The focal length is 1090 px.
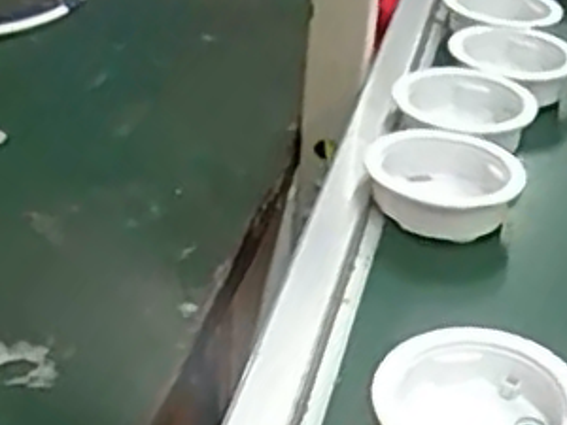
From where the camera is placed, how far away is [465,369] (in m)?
0.40

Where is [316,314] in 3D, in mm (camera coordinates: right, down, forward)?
(13, 40, 432)

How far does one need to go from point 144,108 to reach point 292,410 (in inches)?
11.35

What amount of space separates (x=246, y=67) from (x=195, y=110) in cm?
6.2

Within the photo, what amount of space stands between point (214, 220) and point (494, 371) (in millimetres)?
182

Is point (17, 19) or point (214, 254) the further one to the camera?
point (17, 19)

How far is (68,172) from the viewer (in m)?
0.57

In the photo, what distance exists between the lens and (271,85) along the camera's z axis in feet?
2.13

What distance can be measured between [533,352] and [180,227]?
20.1 cm

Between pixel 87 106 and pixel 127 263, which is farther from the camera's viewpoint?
pixel 87 106

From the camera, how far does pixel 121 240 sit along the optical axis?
0.52 meters

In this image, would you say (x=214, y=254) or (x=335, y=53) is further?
(x=335, y=53)

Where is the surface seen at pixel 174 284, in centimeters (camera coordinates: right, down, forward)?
(-4.7, 3.2, 49.2)

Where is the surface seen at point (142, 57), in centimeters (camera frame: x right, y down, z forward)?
(-8.1, -9.0, 67.4)

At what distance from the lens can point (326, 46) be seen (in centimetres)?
58.8

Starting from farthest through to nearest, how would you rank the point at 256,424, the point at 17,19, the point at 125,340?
the point at 17,19 > the point at 125,340 > the point at 256,424

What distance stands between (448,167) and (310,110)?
10.9cm

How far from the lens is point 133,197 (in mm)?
543

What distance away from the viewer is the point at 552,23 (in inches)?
25.66

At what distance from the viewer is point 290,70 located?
673mm

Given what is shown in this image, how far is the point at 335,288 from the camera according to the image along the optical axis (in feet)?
1.48

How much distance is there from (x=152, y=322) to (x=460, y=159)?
0.17 metres

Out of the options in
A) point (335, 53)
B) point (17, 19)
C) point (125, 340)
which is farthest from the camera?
point (17, 19)
